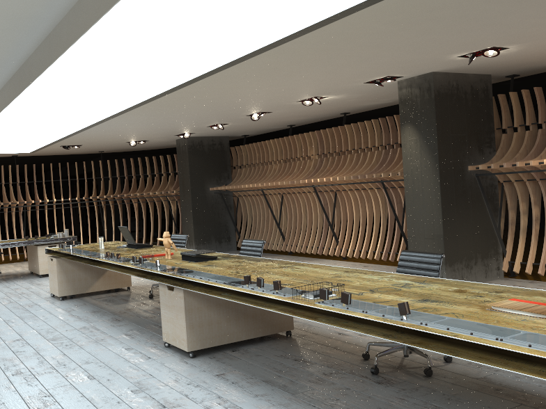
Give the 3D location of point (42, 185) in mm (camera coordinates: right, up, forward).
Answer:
(-11421, 946, 30079)

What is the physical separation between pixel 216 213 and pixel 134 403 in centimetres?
1045

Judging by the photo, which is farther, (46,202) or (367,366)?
(46,202)

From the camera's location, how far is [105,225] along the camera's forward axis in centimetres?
1646

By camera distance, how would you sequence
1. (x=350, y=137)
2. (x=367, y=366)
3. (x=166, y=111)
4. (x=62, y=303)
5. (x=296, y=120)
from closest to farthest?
(x=367, y=366) → (x=62, y=303) → (x=166, y=111) → (x=350, y=137) → (x=296, y=120)

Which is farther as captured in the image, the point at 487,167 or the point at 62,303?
the point at 62,303

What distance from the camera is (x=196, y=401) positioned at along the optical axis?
429cm

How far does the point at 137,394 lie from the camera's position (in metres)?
4.51

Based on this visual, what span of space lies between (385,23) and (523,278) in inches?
187

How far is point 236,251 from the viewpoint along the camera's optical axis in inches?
578

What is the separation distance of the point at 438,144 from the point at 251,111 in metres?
3.68

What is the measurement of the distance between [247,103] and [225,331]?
4755mm

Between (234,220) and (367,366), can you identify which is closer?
(367,366)

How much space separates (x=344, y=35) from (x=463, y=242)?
3.74m

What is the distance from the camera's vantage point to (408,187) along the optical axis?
8.43 meters

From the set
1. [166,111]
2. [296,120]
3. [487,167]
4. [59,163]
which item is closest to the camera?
[487,167]

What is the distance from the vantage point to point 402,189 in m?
10.3

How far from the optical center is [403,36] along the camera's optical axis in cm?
584

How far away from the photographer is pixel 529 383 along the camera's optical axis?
4266mm

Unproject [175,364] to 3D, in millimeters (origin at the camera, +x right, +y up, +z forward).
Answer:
(-834, -1367, 5229)

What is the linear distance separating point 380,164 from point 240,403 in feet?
22.9

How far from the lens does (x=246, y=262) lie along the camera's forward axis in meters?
5.91

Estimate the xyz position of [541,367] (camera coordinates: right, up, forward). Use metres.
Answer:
(1.05, -0.64, 2.47)
